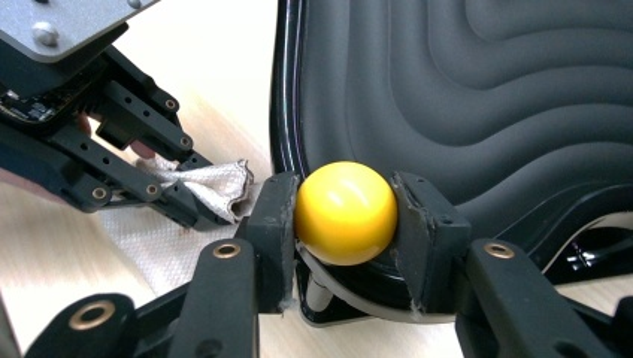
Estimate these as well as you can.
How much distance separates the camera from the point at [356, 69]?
About 16 cm.

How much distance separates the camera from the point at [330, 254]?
About 9 cm.

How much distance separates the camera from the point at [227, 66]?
About 33 cm.

